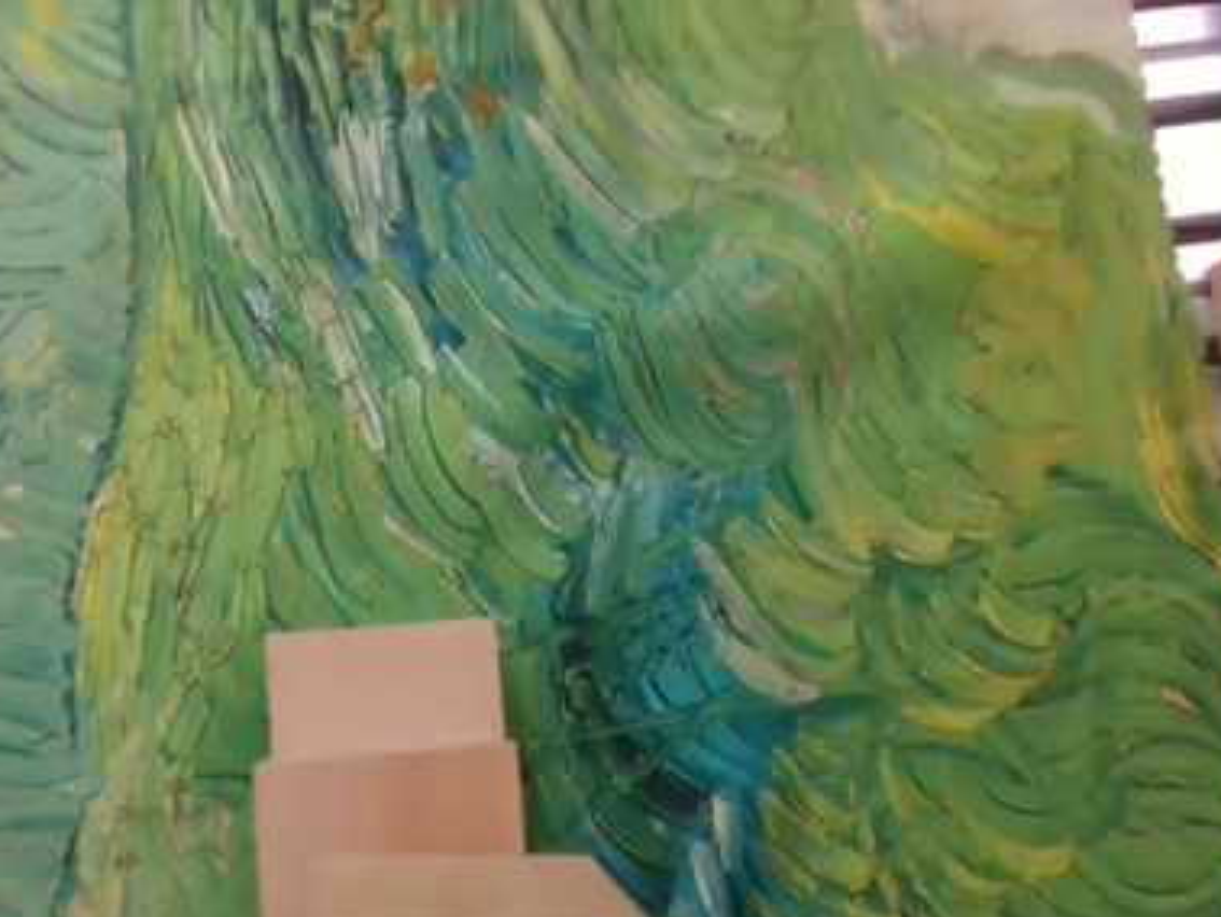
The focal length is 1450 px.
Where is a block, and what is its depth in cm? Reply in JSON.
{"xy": [392, 802], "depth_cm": 31.4}
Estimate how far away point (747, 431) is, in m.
0.452
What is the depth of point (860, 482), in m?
0.454
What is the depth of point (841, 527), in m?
0.452
